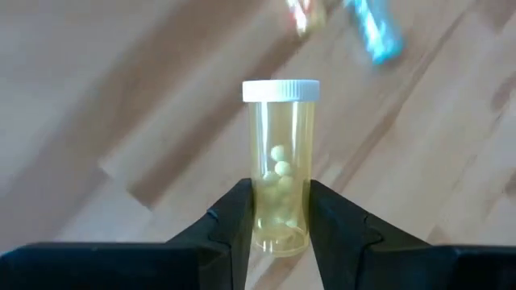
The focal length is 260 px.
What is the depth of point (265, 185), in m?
0.093
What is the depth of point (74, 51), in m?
0.185
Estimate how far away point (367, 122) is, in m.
0.217
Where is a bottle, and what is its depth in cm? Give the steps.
Location: (282, 99)
Edge pixels: (280, 80), (280, 256)
Size in pixels = 256 - 80 = 176 px
Physical size ≈ 6.2 cm
Distance from the camera = focal length · physical size / size in pixels = 260 · 6.2 / 176 = 9.2 cm
